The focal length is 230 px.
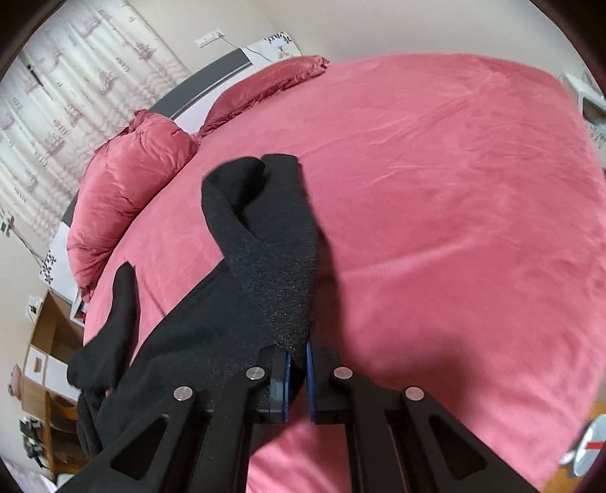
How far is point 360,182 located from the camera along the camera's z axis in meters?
0.26

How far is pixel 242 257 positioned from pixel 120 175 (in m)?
0.96

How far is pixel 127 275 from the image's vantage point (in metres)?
0.42

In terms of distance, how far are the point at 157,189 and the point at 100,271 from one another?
46.0cm

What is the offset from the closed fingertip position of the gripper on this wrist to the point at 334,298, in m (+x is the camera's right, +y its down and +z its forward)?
(0.030, -0.006, 0.075)

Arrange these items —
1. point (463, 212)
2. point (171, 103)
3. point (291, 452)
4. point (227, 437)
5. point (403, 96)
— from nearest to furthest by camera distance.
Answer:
point (227, 437)
point (291, 452)
point (463, 212)
point (403, 96)
point (171, 103)

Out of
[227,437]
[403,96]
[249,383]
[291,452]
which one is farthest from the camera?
[403,96]

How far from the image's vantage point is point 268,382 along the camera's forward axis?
0.263 ft

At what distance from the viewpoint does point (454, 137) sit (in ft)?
0.77

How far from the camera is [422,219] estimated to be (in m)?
0.20

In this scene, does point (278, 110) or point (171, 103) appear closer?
point (278, 110)

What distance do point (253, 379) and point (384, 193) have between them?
22.9 cm

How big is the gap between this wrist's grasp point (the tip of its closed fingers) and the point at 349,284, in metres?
0.09

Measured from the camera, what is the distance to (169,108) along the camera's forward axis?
123.7cm

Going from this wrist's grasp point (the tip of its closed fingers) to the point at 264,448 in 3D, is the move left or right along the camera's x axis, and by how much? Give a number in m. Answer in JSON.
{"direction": "left", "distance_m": 0.030}

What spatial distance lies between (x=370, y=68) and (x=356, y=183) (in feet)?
2.32

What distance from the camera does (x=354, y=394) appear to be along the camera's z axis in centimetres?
6.8

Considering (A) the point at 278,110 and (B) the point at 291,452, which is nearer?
(B) the point at 291,452

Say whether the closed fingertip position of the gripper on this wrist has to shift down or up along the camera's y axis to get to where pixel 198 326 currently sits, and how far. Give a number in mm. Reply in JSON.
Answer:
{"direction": "down", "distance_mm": 31}

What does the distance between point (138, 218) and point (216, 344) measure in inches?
34.25

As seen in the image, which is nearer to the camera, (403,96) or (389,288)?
(389,288)

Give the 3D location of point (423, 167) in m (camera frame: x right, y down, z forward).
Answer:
(0.147, -0.113, 0.232)

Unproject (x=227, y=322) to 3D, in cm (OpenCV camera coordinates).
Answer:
(-7.1, 5.8, 21.9)

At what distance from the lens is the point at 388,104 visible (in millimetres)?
361

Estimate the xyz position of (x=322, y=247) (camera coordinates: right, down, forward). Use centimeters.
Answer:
(2.4, -1.7, 23.8)

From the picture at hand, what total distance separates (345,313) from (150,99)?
1.93 m

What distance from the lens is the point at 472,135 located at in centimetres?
22.1
